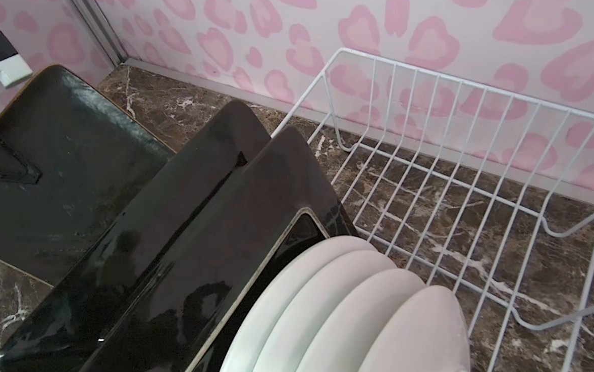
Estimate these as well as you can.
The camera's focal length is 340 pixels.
Taking the point at (x=211, y=207) as the closer one, how much farther is the point at (x=496, y=236) (centimetres)? Just the number.
19.0
Calculate the distance from the point at (x=496, y=236) to the point at (x=358, y=103). Measure in centimetres. Just the number.
25.5
Does the point at (x=358, y=103) appear closer to the camera than the point at (x=85, y=93) in this picture?
no
How far off is the point at (x=85, y=93) from the point at (x=576, y=296) (centimetres)? Just the number.
57.6
What depth does the camera see the point at (x=237, y=354) at (centimetres)? Just the number.
18.6
